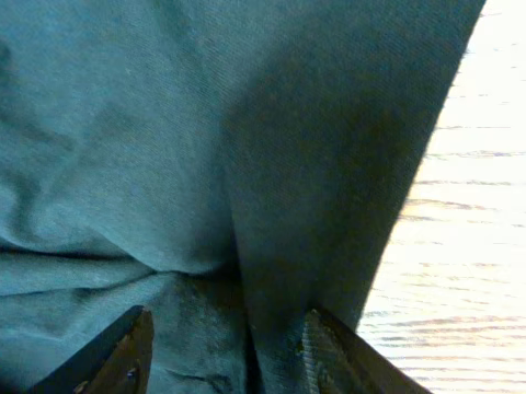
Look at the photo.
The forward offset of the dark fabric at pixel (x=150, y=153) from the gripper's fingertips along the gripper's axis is 5.0 centimeters.
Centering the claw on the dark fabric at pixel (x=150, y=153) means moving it 2.8 centimeters left and 3.2 centimeters up.
